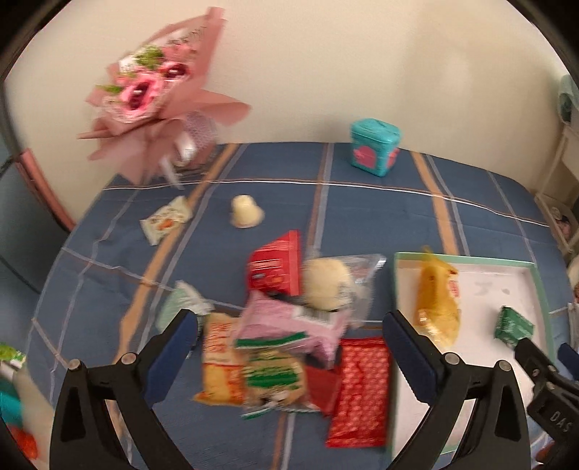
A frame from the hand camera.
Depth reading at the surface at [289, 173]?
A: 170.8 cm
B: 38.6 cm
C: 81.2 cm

B

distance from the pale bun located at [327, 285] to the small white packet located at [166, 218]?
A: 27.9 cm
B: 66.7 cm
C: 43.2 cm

A

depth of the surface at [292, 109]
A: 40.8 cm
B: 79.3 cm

A

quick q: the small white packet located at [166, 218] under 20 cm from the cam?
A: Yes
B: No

B

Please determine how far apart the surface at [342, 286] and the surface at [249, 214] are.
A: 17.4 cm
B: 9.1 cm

A

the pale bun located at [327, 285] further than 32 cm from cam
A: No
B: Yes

A

